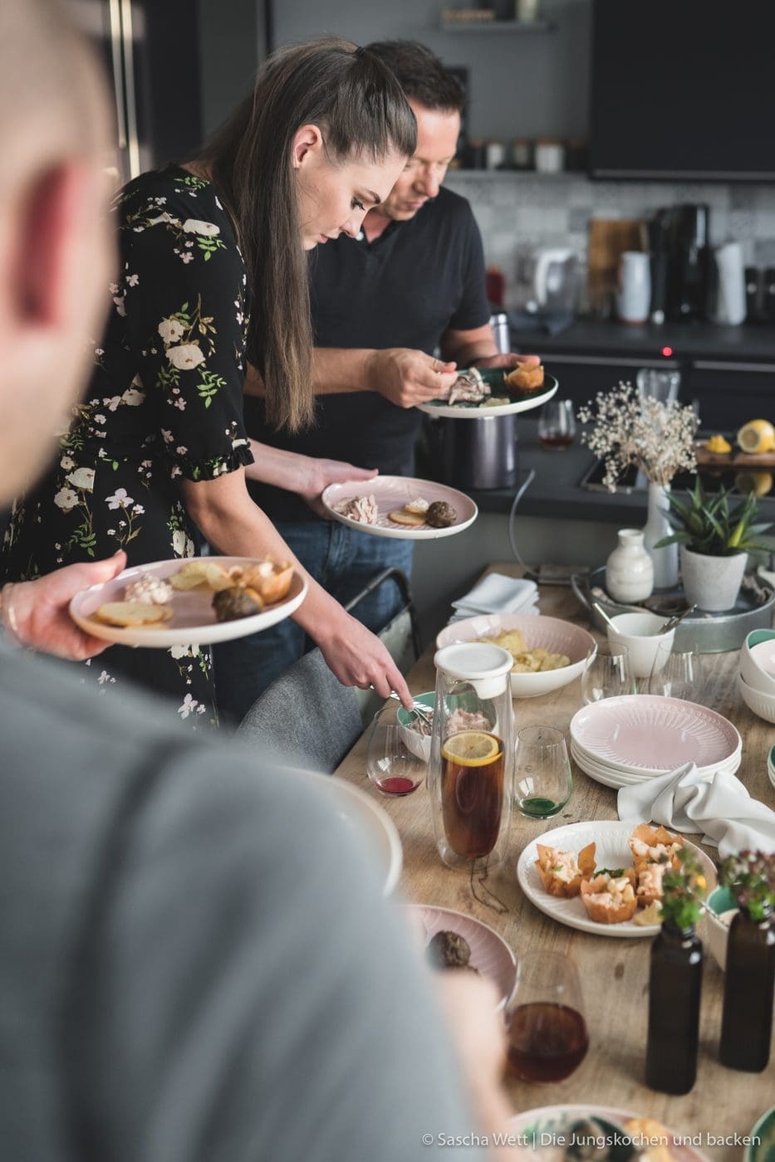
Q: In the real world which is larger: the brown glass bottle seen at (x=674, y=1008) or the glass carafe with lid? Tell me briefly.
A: Looks like the glass carafe with lid.
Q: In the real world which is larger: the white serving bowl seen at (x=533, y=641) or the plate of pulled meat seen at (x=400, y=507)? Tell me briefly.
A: Looks like the plate of pulled meat.
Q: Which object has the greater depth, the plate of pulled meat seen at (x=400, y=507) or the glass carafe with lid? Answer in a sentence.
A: The plate of pulled meat is further away.
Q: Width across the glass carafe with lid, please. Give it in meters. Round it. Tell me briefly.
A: Approximately 0.1 meters.
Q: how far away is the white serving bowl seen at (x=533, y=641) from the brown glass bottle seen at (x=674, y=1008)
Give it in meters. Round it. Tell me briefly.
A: About 1.1 meters.
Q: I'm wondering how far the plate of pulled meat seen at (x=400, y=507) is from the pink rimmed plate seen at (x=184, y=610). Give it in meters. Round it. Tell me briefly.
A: Straight line: 0.9 meters.
